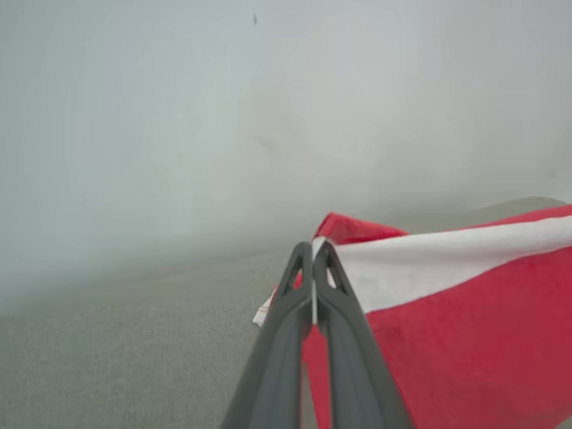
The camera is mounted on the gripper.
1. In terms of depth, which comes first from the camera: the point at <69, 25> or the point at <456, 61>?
the point at <69, 25>
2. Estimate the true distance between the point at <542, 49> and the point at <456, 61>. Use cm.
18.6 cm
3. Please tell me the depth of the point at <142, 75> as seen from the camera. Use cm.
32.6 cm
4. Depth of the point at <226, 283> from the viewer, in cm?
32.0 cm
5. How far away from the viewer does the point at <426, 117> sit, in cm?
46.9 cm
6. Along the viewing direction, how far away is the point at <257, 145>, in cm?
41.6 cm
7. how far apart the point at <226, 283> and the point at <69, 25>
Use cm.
30.2 cm
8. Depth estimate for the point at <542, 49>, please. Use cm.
44.6 cm
